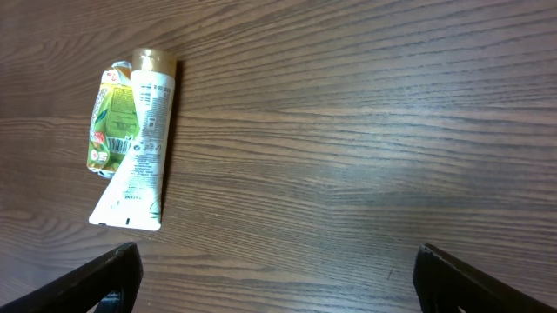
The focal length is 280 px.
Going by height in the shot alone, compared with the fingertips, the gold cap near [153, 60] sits higher.
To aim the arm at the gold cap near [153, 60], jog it 5.3 inches to the left and 1.5 inches up.
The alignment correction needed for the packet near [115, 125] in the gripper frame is 7.7 inches to the left and 1.4 inches down.
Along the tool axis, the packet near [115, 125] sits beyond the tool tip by 9.8 inches.
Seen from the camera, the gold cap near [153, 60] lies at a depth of 12.1 inches.
